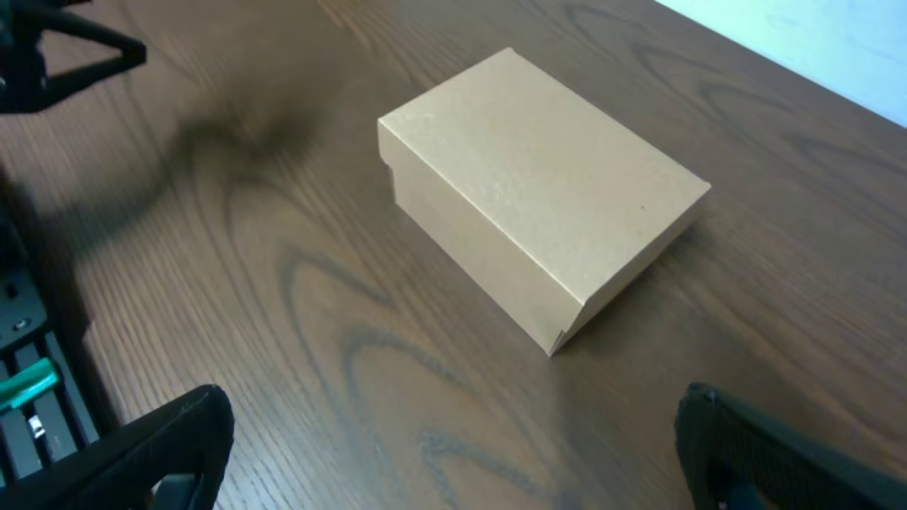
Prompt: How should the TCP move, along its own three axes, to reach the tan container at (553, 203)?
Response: 6.5 cm to the right, 2.2 cm down, 20.8 cm forward

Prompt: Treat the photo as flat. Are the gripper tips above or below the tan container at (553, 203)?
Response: below

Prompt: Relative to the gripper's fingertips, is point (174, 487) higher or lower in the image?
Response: lower

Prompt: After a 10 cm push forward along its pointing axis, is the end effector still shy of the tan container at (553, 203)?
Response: yes

